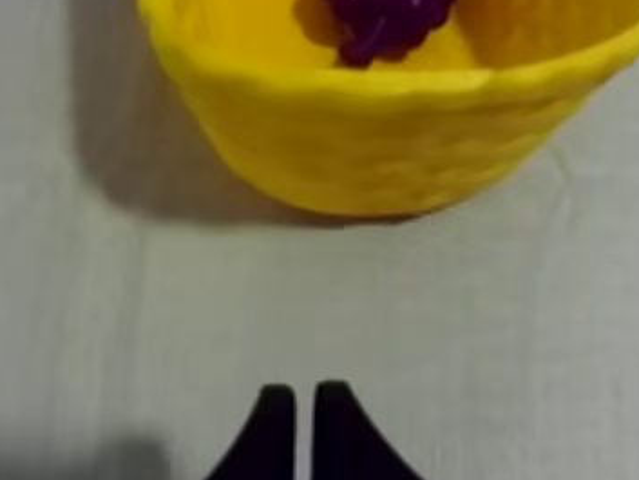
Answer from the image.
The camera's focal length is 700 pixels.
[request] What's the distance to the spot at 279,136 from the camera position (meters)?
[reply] 0.226 meters.
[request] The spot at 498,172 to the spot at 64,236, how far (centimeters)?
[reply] 18.5 centimeters.
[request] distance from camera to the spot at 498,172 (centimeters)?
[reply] 27.9 centimeters.
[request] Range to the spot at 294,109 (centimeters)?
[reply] 20.5 centimeters.
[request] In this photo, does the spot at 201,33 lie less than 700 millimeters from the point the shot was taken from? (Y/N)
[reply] Y.
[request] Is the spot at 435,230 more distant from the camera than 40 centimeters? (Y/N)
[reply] N.
